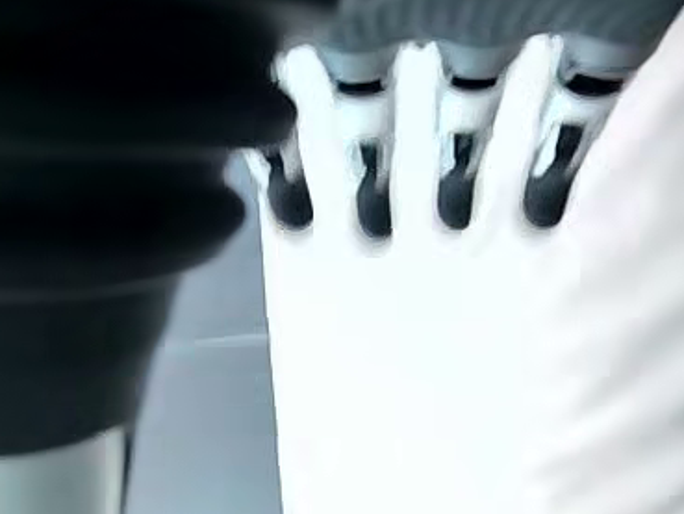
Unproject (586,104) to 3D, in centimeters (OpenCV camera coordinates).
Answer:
(5.4, -3.3, 13.0)

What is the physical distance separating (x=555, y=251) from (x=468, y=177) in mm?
122

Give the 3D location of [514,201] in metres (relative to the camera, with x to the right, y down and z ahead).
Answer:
(0.088, -0.028, 0.298)

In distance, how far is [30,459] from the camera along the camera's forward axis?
0.222 feet

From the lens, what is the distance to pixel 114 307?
0.07 metres

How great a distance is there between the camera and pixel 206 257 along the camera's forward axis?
71 mm

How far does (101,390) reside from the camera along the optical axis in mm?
69

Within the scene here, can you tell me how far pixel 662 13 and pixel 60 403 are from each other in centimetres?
10.5

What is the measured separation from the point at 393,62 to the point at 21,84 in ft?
0.30

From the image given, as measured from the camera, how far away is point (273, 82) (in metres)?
0.07

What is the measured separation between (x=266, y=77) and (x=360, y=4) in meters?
0.03

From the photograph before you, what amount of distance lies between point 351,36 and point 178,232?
5.2cm

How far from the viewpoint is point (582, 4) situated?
92 mm

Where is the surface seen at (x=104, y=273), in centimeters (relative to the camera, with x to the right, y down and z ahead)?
(-2.4, 0.2, 6.2)

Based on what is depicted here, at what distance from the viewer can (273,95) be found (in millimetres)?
70

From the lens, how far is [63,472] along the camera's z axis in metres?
0.07

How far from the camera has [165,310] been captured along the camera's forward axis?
7.2 cm
